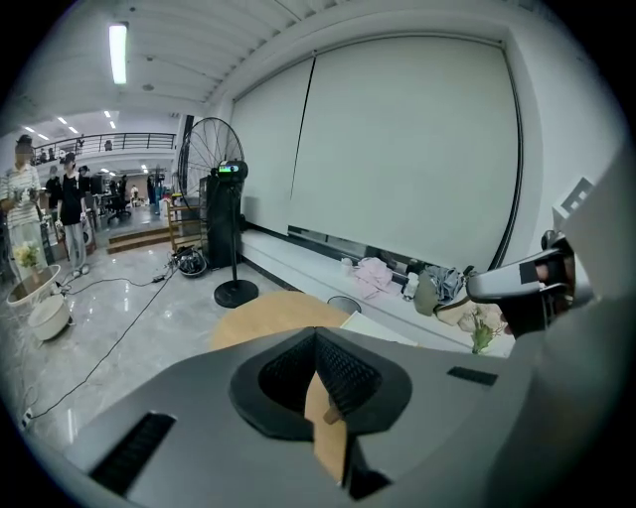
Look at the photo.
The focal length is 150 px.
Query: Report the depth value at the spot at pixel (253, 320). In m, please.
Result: 0.478 m.
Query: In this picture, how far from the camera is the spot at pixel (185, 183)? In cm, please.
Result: 257.5 cm.
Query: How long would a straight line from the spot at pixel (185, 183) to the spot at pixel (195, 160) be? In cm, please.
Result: 74.0 cm.
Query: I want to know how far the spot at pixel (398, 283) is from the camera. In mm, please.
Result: 978 mm.
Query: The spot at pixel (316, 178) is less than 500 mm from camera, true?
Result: No.
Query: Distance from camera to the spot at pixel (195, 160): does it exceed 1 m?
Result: Yes.
